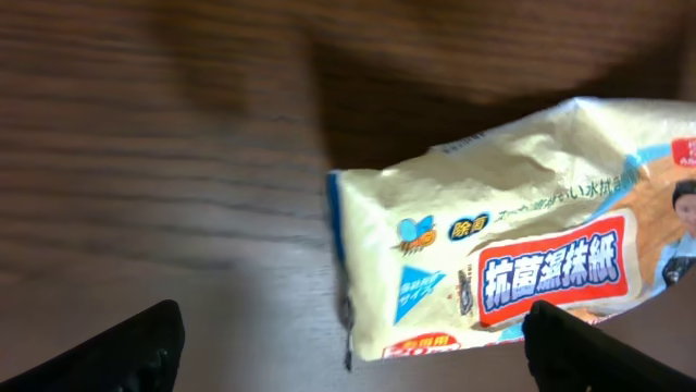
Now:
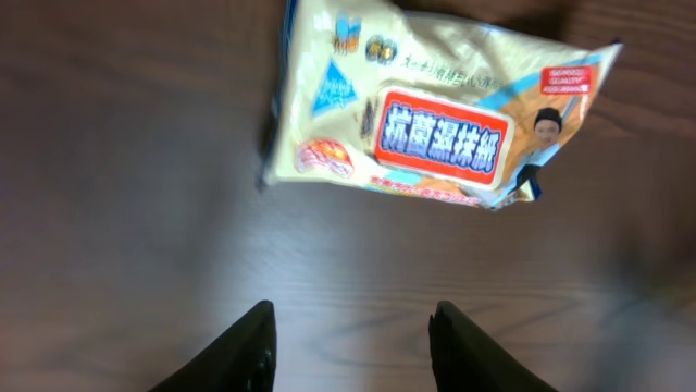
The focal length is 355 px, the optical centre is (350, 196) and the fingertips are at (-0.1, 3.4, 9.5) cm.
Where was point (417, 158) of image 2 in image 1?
[525, 299]
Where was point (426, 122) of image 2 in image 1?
[532, 262]
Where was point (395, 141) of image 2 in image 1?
[498, 295]
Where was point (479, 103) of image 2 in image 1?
[590, 217]
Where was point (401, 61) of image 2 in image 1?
[495, 218]
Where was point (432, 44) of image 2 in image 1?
[523, 183]
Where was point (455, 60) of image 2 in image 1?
[550, 177]
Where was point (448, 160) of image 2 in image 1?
[560, 285]
